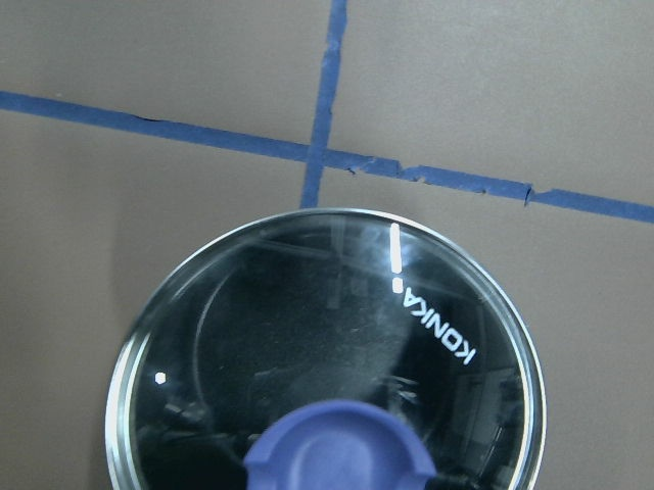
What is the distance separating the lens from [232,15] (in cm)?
26.5

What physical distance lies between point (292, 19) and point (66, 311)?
0.21m

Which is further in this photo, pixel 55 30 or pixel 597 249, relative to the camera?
pixel 597 249

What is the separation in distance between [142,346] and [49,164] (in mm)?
120

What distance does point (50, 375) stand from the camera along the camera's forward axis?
0.896 feet

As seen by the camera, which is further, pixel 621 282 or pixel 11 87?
pixel 621 282

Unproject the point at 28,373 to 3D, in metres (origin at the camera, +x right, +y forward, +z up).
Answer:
(-0.172, 0.272, -0.072)

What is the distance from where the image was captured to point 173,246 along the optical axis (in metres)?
0.27

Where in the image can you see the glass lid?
(308, 338)

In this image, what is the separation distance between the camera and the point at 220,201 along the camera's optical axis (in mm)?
271

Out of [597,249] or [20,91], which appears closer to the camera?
[20,91]

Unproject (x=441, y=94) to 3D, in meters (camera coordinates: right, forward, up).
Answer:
(0.066, 0.273, 0.088)

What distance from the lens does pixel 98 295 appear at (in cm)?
27.1

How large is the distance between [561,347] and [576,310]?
2.4 centimetres

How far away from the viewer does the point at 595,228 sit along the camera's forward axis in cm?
28.3

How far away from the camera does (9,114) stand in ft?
0.86

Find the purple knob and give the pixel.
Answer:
(342, 449)

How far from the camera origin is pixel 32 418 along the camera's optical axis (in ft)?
0.90

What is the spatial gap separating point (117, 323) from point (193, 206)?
0.263 ft
